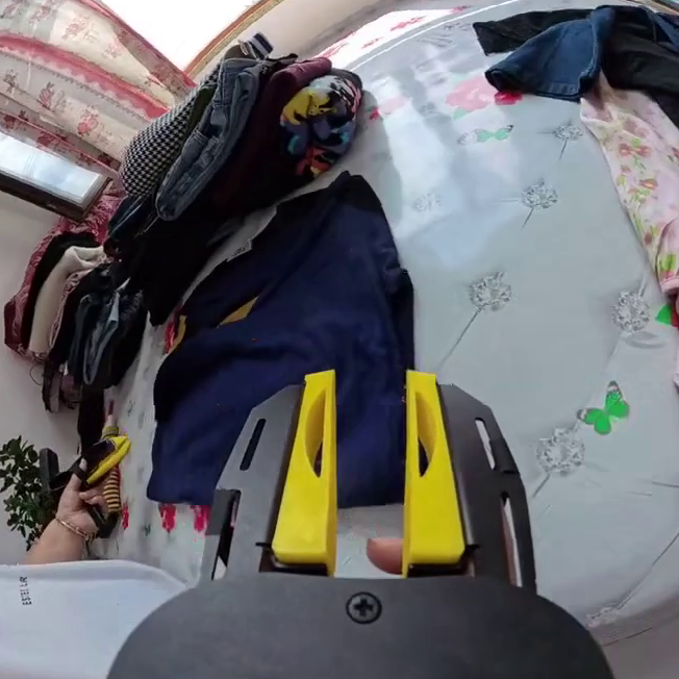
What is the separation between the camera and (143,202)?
1.694 feet

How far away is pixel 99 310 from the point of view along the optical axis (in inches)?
25.16

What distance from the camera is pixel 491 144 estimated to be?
256 mm

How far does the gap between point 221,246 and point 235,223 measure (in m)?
0.067

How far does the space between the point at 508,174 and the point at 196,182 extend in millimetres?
442

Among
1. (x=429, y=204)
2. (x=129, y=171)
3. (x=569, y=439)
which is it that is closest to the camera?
(x=569, y=439)

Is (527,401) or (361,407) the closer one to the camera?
(527,401)

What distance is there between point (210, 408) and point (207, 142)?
40.2 cm

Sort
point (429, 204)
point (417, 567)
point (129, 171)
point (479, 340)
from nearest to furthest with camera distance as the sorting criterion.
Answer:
point (417, 567), point (479, 340), point (429, 204), point (129, 171)

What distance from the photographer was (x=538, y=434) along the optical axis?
151 millimetres

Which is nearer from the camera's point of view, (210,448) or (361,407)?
(361,407)

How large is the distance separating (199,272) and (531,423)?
653 mm

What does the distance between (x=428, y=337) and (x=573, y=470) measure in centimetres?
14.1

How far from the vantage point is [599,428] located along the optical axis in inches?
5.08

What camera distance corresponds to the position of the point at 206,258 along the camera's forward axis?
58.7 centimetres

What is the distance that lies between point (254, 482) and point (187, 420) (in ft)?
1.235

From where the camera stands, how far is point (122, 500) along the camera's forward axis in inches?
21.98

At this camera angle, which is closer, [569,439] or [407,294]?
[569,439]

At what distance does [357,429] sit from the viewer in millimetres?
222

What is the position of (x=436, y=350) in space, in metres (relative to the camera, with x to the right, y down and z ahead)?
(0.074, 0.007, 0.217)

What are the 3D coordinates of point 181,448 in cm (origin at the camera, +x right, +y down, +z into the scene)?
(-23.6, 15.3, 37.7)

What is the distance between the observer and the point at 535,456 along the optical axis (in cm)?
14.7

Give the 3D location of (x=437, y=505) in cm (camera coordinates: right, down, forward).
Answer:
(2.5, 4.1, 6.3)
